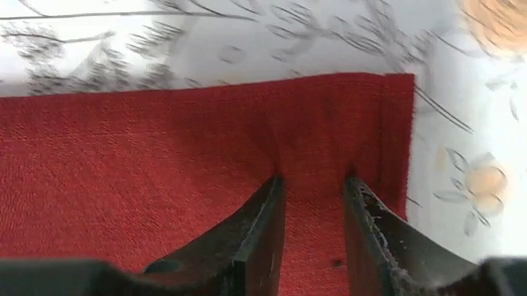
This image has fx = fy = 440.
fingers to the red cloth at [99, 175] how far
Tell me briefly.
The gap between the jaw tips and the red cloth at [99, 175] is about 7.7 cm.
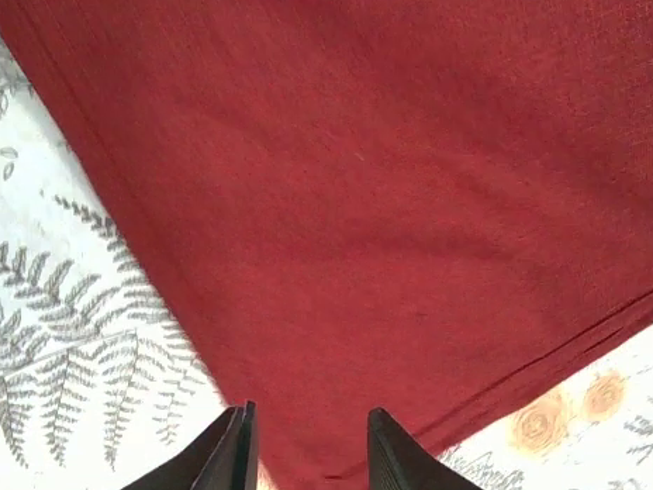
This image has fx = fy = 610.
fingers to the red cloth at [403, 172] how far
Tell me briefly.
The gap between the jaw tips and the red cloth at [403, 172] is about 12.1 cm.
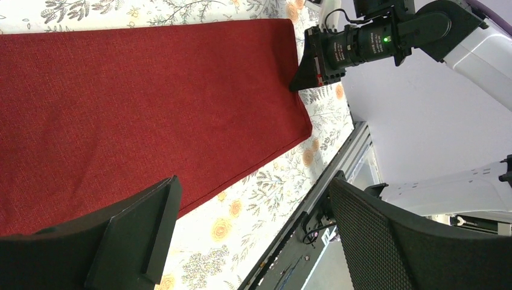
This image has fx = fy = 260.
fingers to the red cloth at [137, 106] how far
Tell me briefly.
The gap between the jaw tips and the red cloth at [137, 106] is about 22.9 cm.
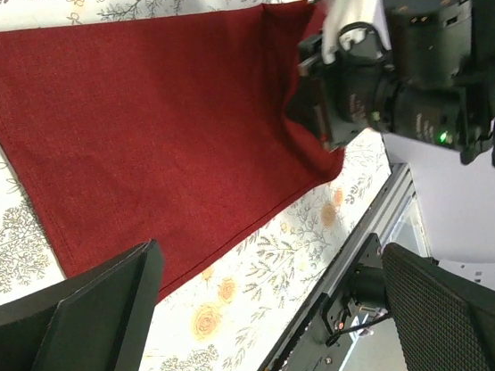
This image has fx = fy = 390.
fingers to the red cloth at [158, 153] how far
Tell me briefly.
The gap between the jaw tips and the red cloth at [158, 153] is about 24.5 cm.
